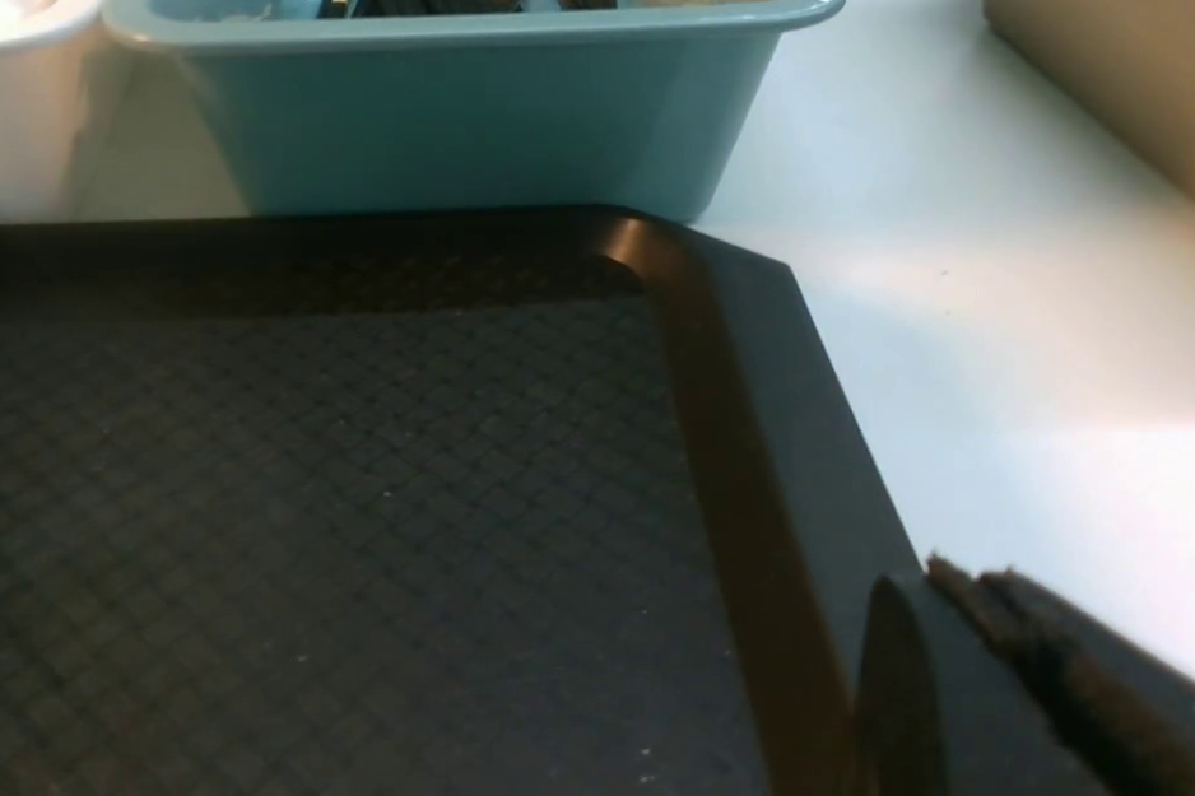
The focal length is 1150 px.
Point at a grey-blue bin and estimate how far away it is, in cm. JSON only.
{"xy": [542, 106], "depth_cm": 36.5}
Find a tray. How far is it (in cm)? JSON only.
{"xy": [379, 504], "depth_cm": 30.5}
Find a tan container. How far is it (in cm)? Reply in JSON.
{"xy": [1171, 36], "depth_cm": 42.2}
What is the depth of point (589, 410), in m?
0.335
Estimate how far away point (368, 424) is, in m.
0.330
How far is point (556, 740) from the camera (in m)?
0.251
